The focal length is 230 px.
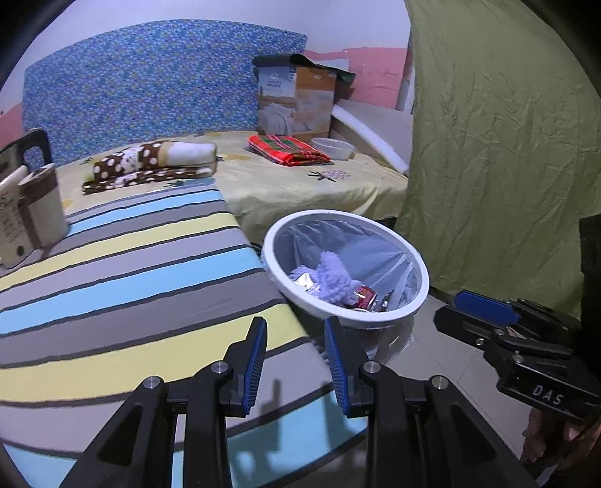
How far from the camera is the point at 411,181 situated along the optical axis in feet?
2.99

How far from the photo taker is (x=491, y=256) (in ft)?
2.39

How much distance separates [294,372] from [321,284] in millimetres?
119

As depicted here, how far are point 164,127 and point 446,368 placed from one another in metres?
1.88

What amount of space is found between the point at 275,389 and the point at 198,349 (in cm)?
7.6

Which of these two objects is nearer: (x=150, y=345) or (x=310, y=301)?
(x=150, y=345)

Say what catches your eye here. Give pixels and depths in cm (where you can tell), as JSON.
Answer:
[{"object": "striped cushion", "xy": [132, 270], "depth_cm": 23.2}, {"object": "green curtain", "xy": [506, 150]}, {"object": "red drink can", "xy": [366, 293], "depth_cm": 32.4}, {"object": "purple foam net sleeve", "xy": [332, 276]}, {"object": "white trash bin", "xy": [337, 312]}]

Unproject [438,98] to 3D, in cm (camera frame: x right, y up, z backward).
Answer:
(60.5, 71.0, -66.2)

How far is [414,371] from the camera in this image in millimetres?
705

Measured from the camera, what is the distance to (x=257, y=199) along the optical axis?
24.21 inches

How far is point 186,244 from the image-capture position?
28.6 centimetres

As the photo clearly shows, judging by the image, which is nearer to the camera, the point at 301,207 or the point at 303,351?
the point at 303,351

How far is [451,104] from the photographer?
2.071 feet

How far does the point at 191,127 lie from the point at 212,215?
1.21 m

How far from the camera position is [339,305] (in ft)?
0.87

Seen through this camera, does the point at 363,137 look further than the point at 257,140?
Yes

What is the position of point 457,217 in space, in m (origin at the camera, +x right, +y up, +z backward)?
(0.680, 0.196, -0.799)

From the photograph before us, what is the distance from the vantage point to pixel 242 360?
8.3cm
